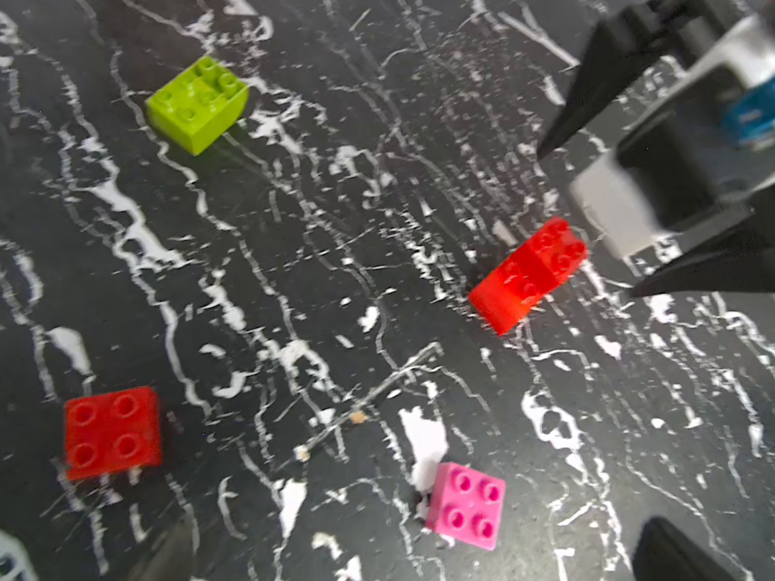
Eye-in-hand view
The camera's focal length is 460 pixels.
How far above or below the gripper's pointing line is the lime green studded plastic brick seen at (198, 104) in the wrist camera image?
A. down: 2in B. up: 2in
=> B
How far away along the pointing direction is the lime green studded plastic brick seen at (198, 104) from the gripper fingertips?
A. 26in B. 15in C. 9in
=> C
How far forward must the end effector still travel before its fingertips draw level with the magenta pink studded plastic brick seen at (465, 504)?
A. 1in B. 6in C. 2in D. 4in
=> D
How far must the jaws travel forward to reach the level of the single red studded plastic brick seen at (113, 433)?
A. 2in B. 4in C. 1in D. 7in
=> B
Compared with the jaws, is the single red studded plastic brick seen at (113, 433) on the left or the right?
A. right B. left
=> B
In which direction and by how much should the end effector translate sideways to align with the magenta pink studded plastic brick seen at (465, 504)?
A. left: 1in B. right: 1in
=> B
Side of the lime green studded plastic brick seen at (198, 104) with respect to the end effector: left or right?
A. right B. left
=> B
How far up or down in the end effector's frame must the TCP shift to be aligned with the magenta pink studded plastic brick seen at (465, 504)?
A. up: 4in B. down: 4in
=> B
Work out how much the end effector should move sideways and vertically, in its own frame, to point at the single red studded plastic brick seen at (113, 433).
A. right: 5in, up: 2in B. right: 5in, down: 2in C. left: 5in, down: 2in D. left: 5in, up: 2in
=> C
